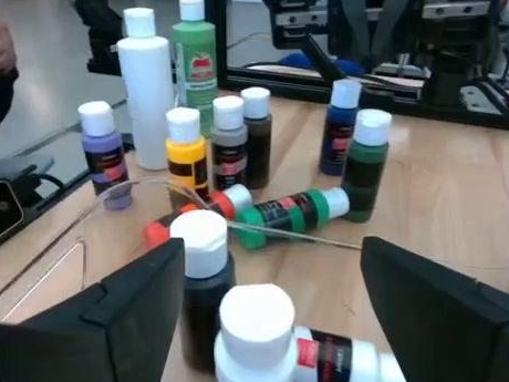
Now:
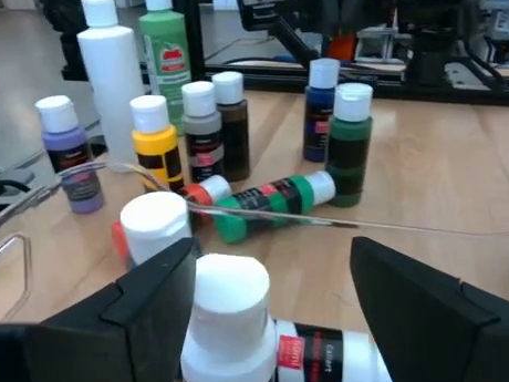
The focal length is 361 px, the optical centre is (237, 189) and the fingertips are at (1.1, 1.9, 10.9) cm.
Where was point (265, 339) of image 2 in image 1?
[287, 356]
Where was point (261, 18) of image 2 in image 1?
[292, 37]
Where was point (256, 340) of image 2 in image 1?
[280, 359]
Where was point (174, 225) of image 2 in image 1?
[216, 242]
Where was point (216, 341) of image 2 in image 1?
[247, 359]
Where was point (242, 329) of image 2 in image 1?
[270, 351]
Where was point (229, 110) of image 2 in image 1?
[255, 123]
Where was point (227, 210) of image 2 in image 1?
[252, 227]
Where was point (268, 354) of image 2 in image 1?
[290, 369]
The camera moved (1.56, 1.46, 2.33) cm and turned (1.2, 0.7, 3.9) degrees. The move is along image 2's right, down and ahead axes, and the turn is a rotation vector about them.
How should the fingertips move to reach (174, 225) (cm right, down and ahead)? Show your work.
Match in image 1: (216, 242)
Lens distortion: small
With the camera's turn undone = (216, 242) rotated by (-1.2, -0.7, -3.9) degrees = (215, 251)
Shift in x = 215 - 174 = 41 px
Pixels from centre = 215 - 237 = -22 px
Depth = (focal length × move right - pixels from centre × move ahead) / shift = (361 × 1.56 - (-22) × 2.33) / 41 = (563.16 - (-51.26)) / 41 = 614.42 / 41 = 15.0 cm
Right of the camera = (x - centre x) × depth / focal length = (174 - 237) × 15.0 / 361 = -2.6 cm
Down from the camera = (y - centre y) × depth / focal length = (225 - 189) × 15.0 / 361 = 1.5 cm
From the fingertips = (right, down, depth) - fingertips = (-2.6, 1.5, 15.0) - (1.1, 1.9, 10.9) = (-3.7, -0.4, 4.1) cm
Would the fingertips close on that exact spot? no
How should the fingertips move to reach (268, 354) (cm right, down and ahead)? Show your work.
Match in image 1: (290, 369)
Lens distortion: small
With the camera's turn undone = (290, 369) rotated by (-1.2, -0.7, -3.9) degrees = (299, 374)
Shift in x = 299 - 268 = 31 px
Pixels from centre = 299 - 237 = 62 px
Depth = (focal length × move right - pixels from centre × move ahead) / shift = (361 × 1.56 - 62 × 2.33) / 31 = (563.16 - 144.46) / 31 = 418.7 / 31 = 13.5 cm
Right of the camera = (x - centre x) × depth / focal length = (268 - 237) × 13.5 / 361 = 1.2 cm
Down from the camera = (y - centre y) × depth / focal length = (354 - 189) × 13.5 / 361 = 6.2 cm
From the fingertips = (right, down, depth) - fingertips = (1.2, 6.2, 13.5) - (1.1, 1.9, 10.9) = (0.1, 4.3, 2.6) cm
Would the fingertips close on that exact spot? no
